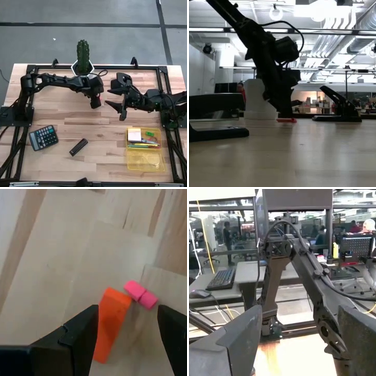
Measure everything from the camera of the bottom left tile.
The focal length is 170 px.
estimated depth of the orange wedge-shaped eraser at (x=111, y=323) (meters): 0.116
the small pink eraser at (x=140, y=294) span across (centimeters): 1.4
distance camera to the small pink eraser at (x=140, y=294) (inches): 4.6
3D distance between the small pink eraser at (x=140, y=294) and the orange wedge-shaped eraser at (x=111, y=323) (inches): 1.1
